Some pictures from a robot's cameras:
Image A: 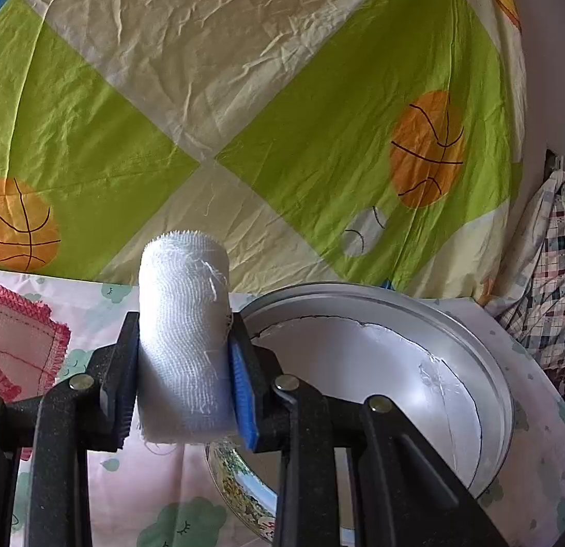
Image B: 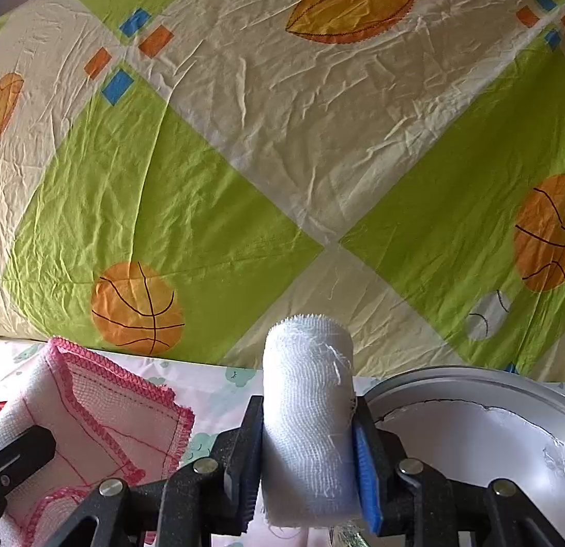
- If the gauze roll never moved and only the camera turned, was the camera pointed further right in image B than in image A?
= no
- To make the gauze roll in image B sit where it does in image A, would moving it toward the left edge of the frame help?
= yes
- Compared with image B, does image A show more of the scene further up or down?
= down
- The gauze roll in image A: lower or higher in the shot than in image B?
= higher
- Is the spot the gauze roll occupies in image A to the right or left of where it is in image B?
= left
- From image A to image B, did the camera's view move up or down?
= up
